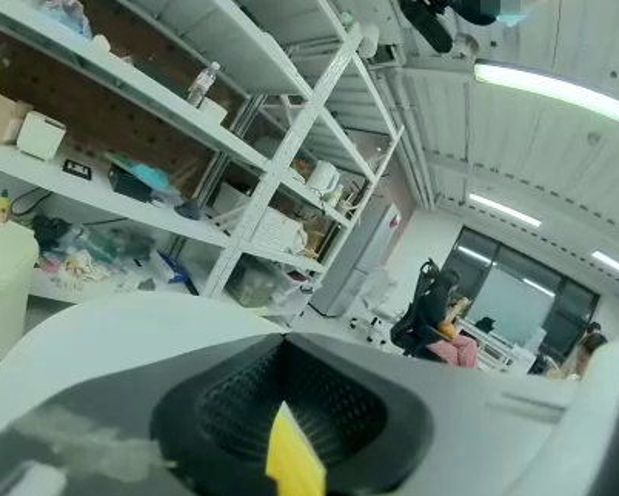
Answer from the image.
From the camera's viewpoint, is pixel <231, 48> closer in than the table seen at <82, 339>?
A) No
B) Yes
A) No
the depth at pixel <179, 301>?
A) 45 cm
B) 32 cm
B) 32 cm
distance from camera to pixel <213, 74>?
A) 70 cm
B) 46 cm
C) 19 cm
D) 30 cm
A) 70 cm
